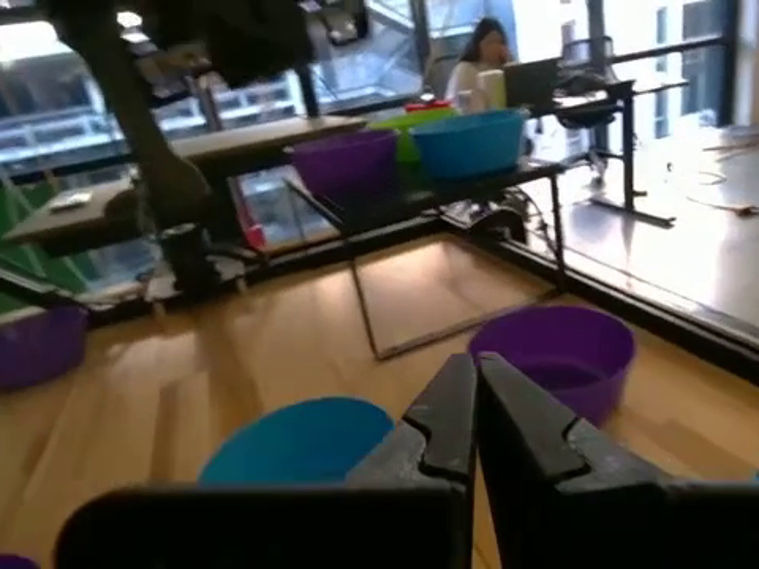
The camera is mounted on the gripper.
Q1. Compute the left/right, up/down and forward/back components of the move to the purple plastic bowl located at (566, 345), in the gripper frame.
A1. 3.9 inches right, 5.2 inches down, 10.8 inches forward

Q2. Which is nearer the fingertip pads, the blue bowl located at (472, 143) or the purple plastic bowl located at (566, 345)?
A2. purple plastic bowl

